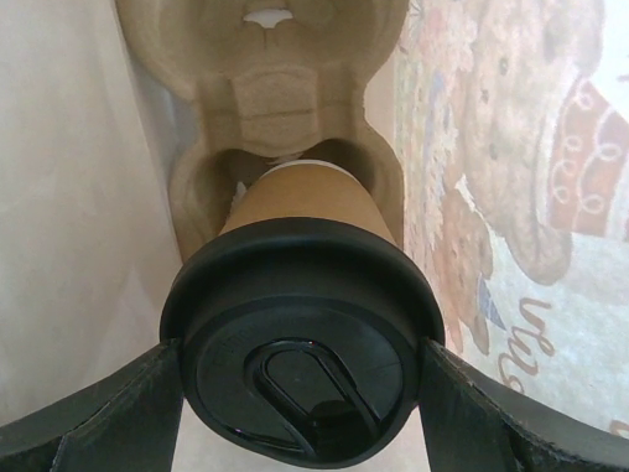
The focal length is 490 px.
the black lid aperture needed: 7 cm
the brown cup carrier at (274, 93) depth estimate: 18 cm
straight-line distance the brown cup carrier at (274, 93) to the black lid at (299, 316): 10 cm
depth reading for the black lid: 12 cm
